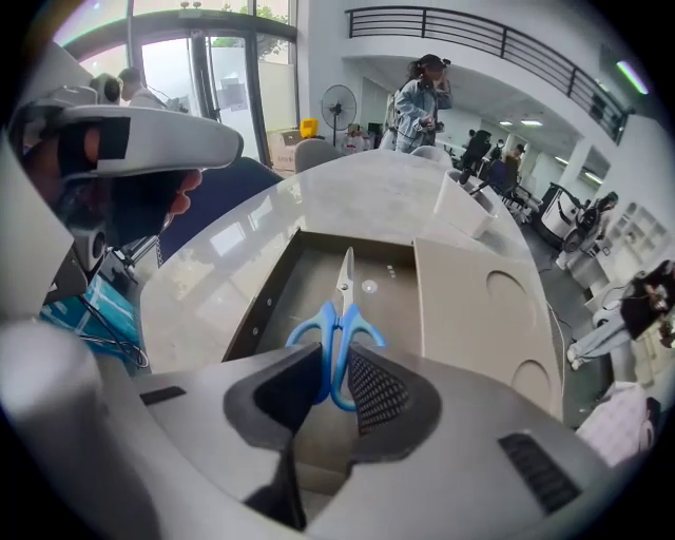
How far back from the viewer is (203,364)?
0.393 ft

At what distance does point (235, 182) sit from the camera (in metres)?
0.328

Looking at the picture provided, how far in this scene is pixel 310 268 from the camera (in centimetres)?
21.0

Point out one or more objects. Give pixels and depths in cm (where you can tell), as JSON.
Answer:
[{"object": "box floor", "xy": [306, 285], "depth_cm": 19.5}, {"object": "scissors", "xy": [341, 321]}]

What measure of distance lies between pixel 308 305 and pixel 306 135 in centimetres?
345.3

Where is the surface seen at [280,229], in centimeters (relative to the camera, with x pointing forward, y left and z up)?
(26.2, 10.1, 6.5)

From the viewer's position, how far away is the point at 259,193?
0.357 metres

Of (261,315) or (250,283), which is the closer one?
(261,315)

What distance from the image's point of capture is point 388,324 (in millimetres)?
163

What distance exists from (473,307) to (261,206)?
0.391m

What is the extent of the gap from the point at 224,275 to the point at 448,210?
0.420m

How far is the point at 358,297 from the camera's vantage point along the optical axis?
186 mm

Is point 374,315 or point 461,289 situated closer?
point 461,289

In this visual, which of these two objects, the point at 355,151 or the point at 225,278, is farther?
the point at 355,151

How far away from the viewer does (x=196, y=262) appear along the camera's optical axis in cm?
21.0

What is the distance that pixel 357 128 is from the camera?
12.004ft

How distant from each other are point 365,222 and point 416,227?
0.316 feet

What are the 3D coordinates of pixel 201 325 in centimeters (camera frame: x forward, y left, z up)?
(14.7, 16.1, -6.9)
